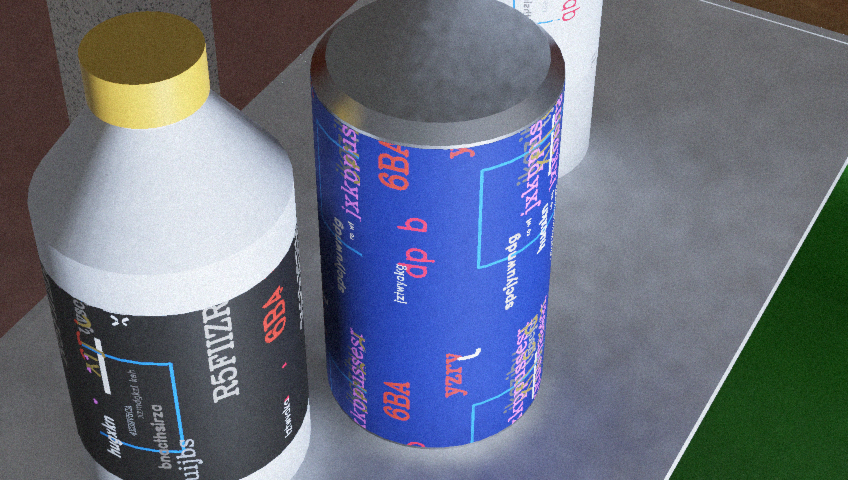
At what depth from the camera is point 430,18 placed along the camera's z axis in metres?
0.414

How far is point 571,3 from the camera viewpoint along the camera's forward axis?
1.656 ft

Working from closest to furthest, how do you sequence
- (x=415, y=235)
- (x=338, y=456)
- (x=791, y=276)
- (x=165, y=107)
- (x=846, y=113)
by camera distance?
(x=165, y=107), (x=415, y=235), (x=338, y=456), (x=846, y=113), (x=791, y=276)

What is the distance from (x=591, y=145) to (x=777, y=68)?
89mm

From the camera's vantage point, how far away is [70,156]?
1.259ft

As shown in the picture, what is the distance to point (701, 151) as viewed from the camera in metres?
0.566

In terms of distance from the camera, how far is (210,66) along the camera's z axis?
7.084 feet

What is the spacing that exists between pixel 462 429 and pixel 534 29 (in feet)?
0.391

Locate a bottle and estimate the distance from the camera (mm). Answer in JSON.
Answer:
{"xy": [172, 267], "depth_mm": 377}

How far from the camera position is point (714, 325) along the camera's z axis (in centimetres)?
50.1

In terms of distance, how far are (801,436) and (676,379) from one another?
0.161 m

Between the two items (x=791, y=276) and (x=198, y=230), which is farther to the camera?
(x=791, y=276)

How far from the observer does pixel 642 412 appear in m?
0.474

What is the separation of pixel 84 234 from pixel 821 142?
0.980 feet

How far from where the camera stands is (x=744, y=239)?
532 mm

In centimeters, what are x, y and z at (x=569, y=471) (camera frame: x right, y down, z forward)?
(4.2, 6.8, 45.7)

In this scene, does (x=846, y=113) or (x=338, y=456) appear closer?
(x=338, y=456)

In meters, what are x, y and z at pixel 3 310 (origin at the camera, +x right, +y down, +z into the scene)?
(-0.572, 0.096, 2.134)
